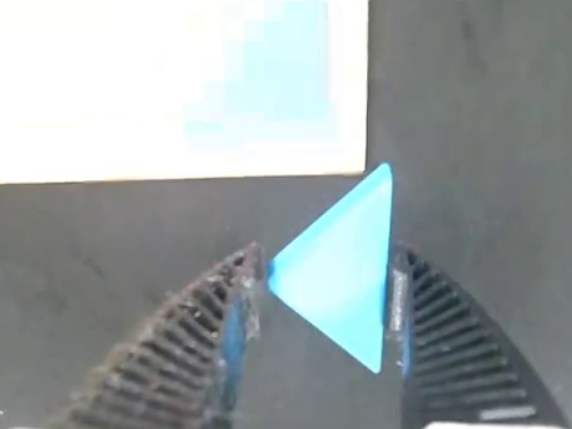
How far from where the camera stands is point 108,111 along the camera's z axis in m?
0.17

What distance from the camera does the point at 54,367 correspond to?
8.80 inches

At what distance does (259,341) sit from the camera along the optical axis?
0.22 meters

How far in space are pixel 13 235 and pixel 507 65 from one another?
172mm

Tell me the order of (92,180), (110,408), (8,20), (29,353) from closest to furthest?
(110,408), (8,20), (92,180), (29,353)

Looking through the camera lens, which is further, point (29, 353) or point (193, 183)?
point (29, 353)

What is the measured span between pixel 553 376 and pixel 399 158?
129 mm

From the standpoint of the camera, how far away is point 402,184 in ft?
0.64

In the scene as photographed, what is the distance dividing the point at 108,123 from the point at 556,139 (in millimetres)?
148

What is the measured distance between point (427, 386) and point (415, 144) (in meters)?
0.11

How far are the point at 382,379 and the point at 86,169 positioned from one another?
0.14 meters

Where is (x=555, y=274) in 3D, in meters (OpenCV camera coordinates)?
(0.104, 0.023, 0.216)

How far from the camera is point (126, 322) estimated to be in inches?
8.47

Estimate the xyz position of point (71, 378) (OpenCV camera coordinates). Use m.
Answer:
(-0.083, 0.063, 0.227)

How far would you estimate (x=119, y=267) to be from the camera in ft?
0.67

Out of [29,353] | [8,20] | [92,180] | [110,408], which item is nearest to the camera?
[110,408]

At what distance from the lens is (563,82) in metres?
0.18

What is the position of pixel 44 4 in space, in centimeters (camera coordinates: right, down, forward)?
(-6.7, -5.9, 16.0)

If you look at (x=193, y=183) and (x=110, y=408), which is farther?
(x=193, y=183)

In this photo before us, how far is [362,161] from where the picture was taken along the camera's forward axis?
7.35 inches

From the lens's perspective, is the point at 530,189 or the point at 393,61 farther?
the point at 530,189

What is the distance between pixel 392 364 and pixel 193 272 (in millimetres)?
91

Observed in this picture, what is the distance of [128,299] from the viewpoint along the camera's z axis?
0.21 meters
